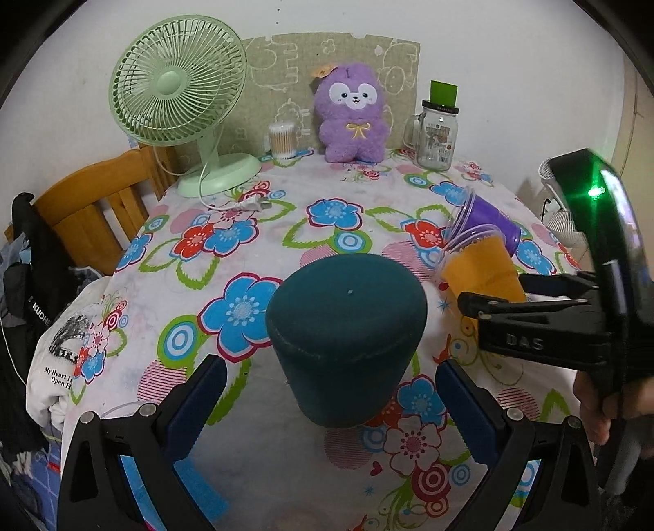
The purple plush toy @ (353, 119) lies at a distance from the orange cup @ (482, 270) of about 37 cm.
Seen from the camera, the purple plush toy @ (353, 119) lies further off than the orange cup @ (482, 270) by about 21 cm.
The image puts the spot at pixel (341, 162) at a depth of 44 cm.
Depth-wise, of the purple cup @ (490, 221) and the cotton swab jar @ (282, 141), the nearer is the purple cup.
